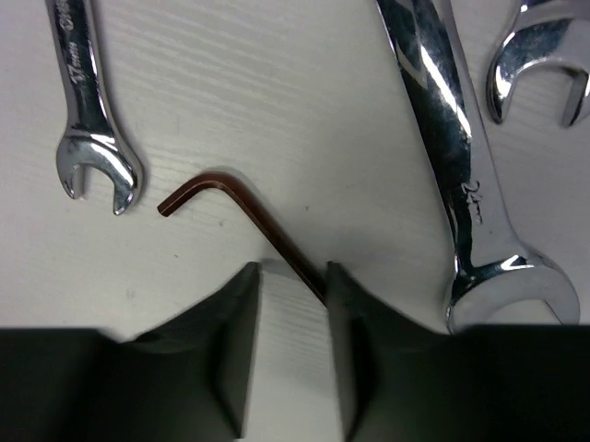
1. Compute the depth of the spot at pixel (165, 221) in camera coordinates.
15cm.
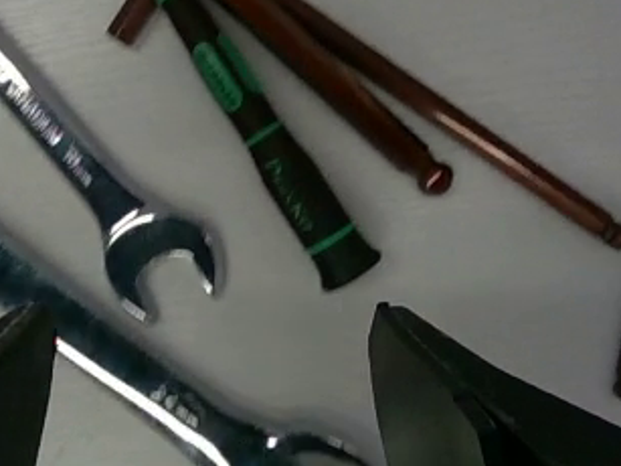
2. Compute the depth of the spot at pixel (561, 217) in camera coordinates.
24cm.
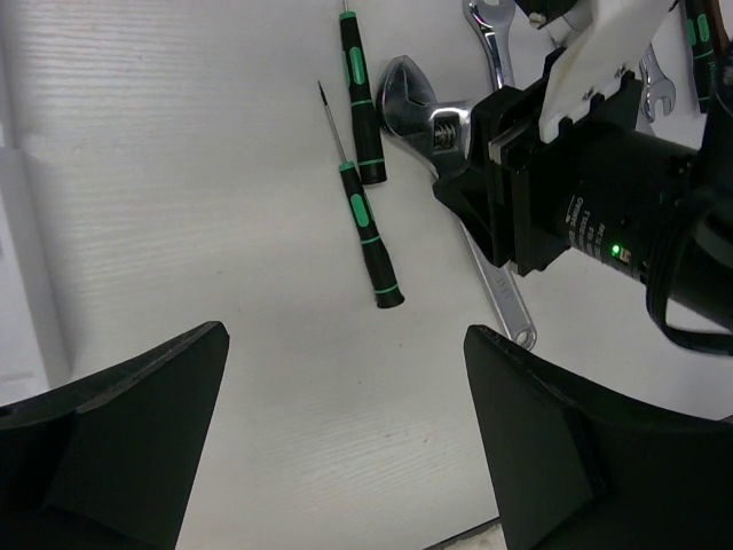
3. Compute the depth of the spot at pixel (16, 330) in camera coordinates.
23cm.
